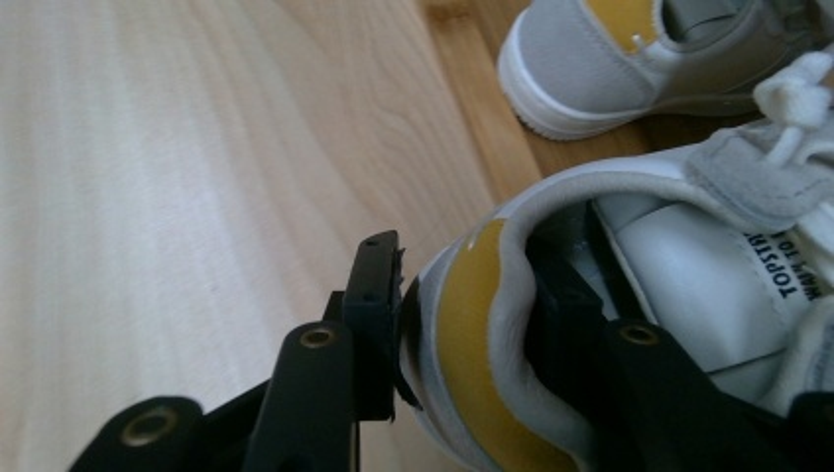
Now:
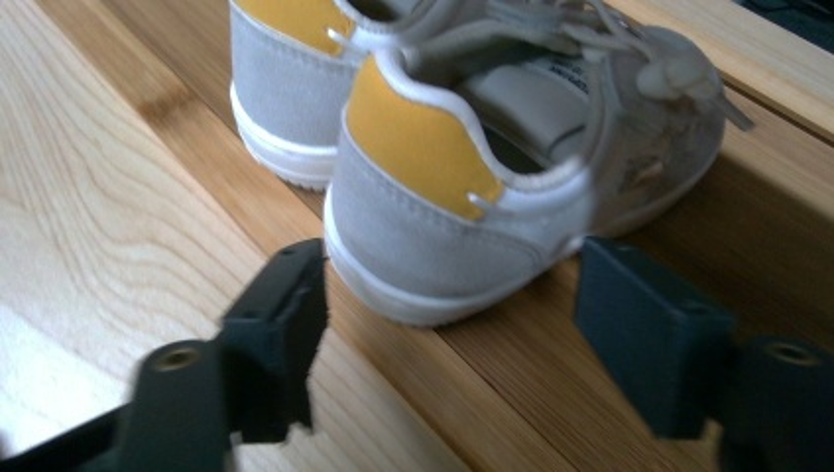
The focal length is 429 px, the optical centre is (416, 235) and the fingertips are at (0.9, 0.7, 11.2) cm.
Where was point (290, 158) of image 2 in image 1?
[536, 103]
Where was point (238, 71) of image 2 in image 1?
[535, 26]
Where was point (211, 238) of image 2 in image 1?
[445, 132]
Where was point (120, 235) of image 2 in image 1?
[384, 102]
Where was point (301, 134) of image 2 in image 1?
[558, 92]
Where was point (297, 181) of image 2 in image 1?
[528, 120]
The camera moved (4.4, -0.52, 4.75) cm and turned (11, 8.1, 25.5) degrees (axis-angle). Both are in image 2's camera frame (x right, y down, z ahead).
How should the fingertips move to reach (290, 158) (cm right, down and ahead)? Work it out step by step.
Same point in image 1: (536, 103)
Lens distortion: small
Corrected for the turn = (536, 103) rotated by (-11, -8.1, -25.5) degrees = (424, 166)
Disparity in x = 424 - 290 = 134 px
Pixels from centre = 424 - 416 = 8 px
Depth = (focal length * move right - pixels from centre * move ahead) / disparity = (429 * 4.4 - 8 * 4.75) / 134 = (1887.6 - 38) / 134 = 1849.6 / 134 = 13.8 cm
Right of the camera = (x - centre x) * depth / focal length = (290 - 416) * 13.8 / 429 = -4.1 cm
Down from the camera = (y - centre y) * depth / focal length = (158 - 235) * 13.8 / 429 = -2.5 cm
From the fingertips = (right, down, depth) - fingertips = (-4.1, -2.5, 13.8) - (0.9, 0.7, 11.2) = (-5.0, -3.2, 2.6) cm
Is that point where the fingertips would close? no
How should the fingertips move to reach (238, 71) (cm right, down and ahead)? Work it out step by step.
Same point in image 1: (535, 26)
Lens distortion: small
Corrected for the turn = (535, 26) rotated by (-11, -8.1, -25.5) degrees = (392, 105)
Disparity in x = 392 - 238 = 154 px
Pixels from centre = 392 - 416 = -24 px
Depth = (focal length * move right - pixels from centre * move ahead) / disparity = (429 * 4.4 - (-24) * 4.75) / 154 = (1887.6 - (-114)) / 154 = 2001.6 / 154 = 13.0 cm
Right of the camera = (x - centre x) * depth / focal length = (238 - 416) * 13.0 / 429 = -5.4 cm
Down from the camera = (y - centre y) * depth / focal length = (71 - 235) * 13.0 / 429 = -5.0 cm
From the fingertips = (right, down, depth) - fingertips = (-5.4, -5.0, 13.0) - (0.9, 0.7, 11.2) = (-6.3, -5.7, 1.8) cm
Is that point where the fingertips would close? no
